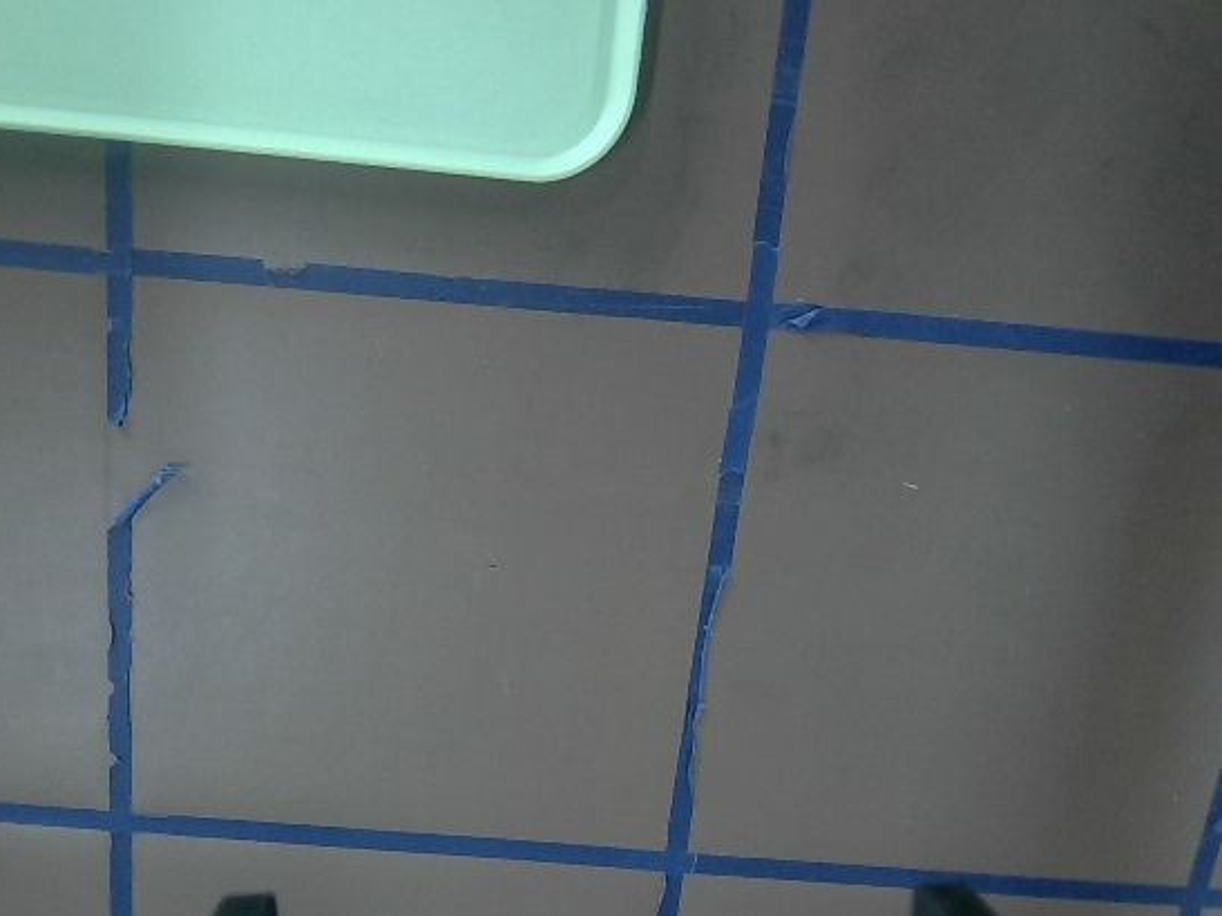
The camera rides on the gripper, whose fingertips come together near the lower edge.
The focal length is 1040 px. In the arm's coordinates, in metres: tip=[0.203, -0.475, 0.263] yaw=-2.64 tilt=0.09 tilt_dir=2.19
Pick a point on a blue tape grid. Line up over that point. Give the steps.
Blue tape grid: at (117, 262)
Spot straight below the gripper: (538, 556)
Gap right in the image ≈ -0.157 m
Gap up in the image ≈ 0.120 m
Image right, in the arm's axes = (cos(yaw), sin(yaw)) = (cos(-2.64), sin(-2.64)) = (-0.877, -0.481)
Image up, in the arm's axes = (-sin(yaw), cos(yaw)) = (0.481, -0.877)
Move = gap right × image right + gap up × image up = -0.157 × (-0.877, -0.481) + 0.120 × (0.481, -0.877) = (0.195, -0.030) m
Target = tip + move = (0.203, -0.475) + (0.195, -0.030) = (0.398, -0.505) m
Distance to move = √(0.195² + (-0.030)²) = 0.197 m
Lined up to begin with (within 0.02 m)? 0.197 ≥ 0.02, so no
